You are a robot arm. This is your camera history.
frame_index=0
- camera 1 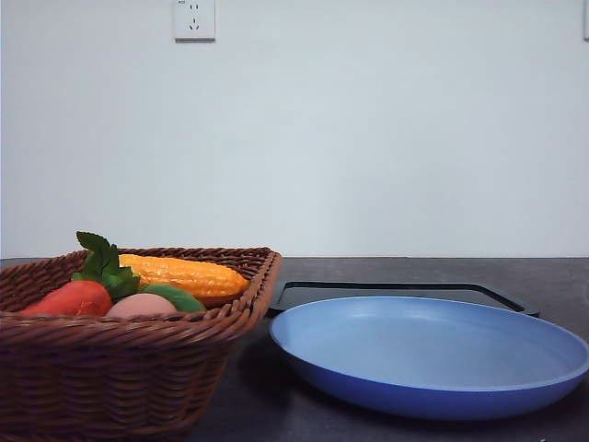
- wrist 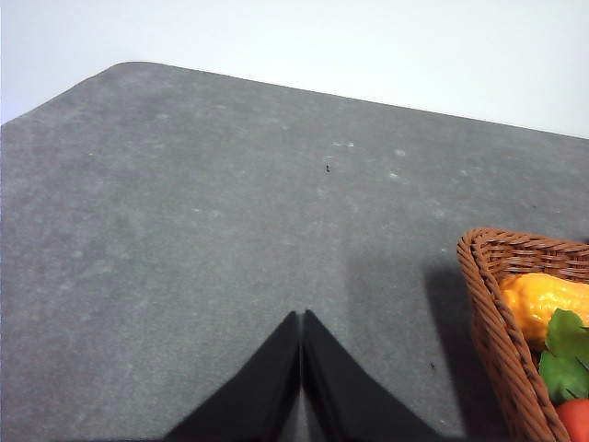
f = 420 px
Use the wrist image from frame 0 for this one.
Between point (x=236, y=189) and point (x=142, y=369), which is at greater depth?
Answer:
Point (x=236, y=189)
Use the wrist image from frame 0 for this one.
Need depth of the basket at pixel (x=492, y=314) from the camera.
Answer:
About 22.3 centimeters
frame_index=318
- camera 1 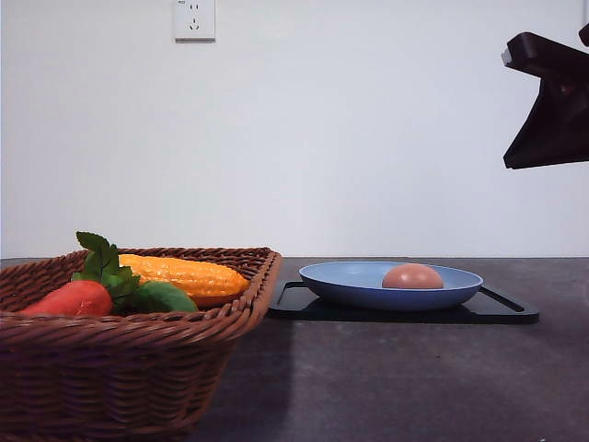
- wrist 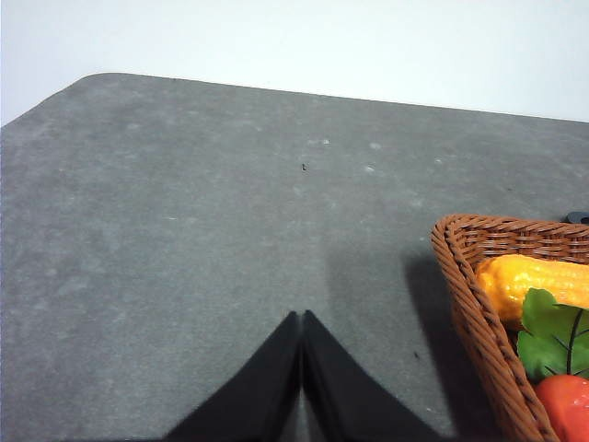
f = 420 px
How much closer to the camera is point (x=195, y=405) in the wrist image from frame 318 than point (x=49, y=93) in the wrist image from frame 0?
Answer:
51.0 centimeters
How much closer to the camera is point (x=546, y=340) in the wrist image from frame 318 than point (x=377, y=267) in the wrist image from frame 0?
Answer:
12.7 centimeters
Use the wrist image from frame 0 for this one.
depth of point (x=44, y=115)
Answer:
About 48.4 centimeters
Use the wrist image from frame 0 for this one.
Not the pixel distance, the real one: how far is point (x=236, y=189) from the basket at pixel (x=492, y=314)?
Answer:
About 26.8 centimeters
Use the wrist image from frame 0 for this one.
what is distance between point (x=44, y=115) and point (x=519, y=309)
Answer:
About 51.7 centimeters
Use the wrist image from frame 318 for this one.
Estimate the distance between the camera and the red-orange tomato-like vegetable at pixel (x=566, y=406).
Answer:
About 19.4 centimeters
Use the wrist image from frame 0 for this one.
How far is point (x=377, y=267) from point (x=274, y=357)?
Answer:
About 26.1 centimeters
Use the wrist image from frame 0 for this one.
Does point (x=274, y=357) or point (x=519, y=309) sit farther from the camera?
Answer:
Point (x=519, y=309)
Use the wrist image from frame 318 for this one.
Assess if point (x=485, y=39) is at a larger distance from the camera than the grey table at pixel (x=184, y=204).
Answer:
Yes
